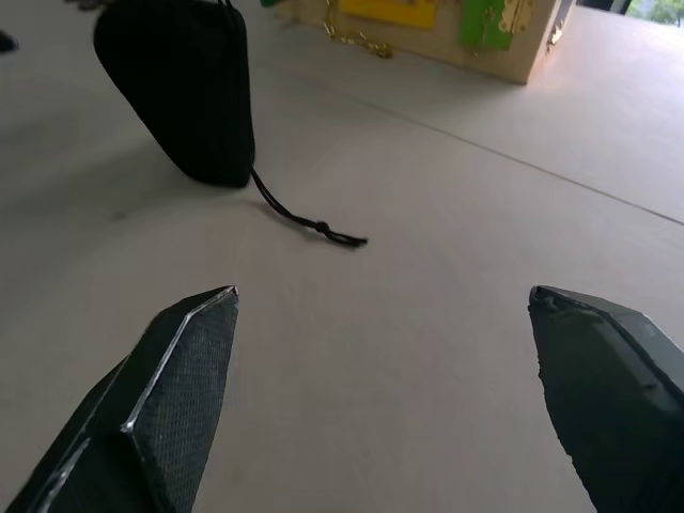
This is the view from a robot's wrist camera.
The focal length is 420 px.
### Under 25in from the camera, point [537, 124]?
yes

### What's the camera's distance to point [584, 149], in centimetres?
Looks like 30.5cm.

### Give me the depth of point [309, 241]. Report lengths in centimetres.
About 24.2cm.

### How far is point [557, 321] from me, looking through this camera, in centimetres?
Approximately 8.8cm.

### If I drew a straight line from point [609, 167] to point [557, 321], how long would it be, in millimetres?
~258mm

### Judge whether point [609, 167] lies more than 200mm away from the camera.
yes

